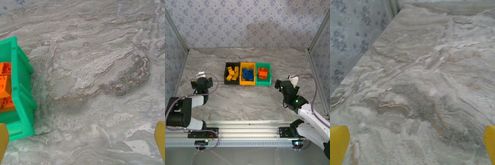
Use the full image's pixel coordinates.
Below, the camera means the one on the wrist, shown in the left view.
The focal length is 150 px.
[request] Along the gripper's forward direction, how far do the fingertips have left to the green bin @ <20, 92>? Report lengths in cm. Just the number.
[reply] 11.9
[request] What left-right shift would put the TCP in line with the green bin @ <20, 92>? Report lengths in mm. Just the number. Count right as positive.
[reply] -89
